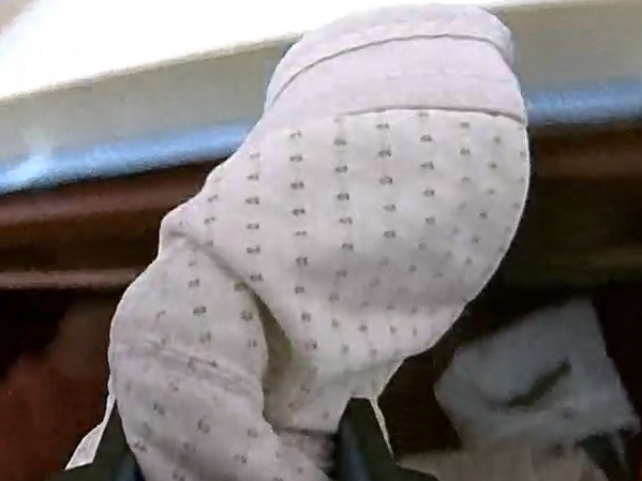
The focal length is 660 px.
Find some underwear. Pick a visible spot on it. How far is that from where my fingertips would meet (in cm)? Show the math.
Where the fingertips would meet: pixel (242, 429), depth ≈ 12.9 cm
Underwear: pixel (316, 282), depth ≈ 10.4 cm
Ahead = object depth - fingertip depth = 10.4 - 12.9 = -2.5 cm
Right of the fingertips ≈ 1.2 cm
Down from the fingertips ≈ -3.1 cm
Distance = √(ahead² + right² + down²) = √((-2.5)² + 1.2² + (-3.1)²) = 4.2 cm
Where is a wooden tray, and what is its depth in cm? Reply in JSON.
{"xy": [284, 14], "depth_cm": 27.8}
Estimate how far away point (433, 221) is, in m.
0.104
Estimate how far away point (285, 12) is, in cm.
27.9
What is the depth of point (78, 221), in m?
0.235
